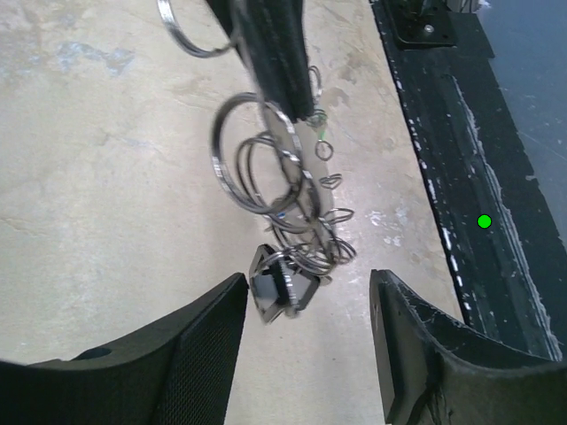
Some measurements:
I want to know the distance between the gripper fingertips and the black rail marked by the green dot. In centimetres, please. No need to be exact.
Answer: 23 centimeters.
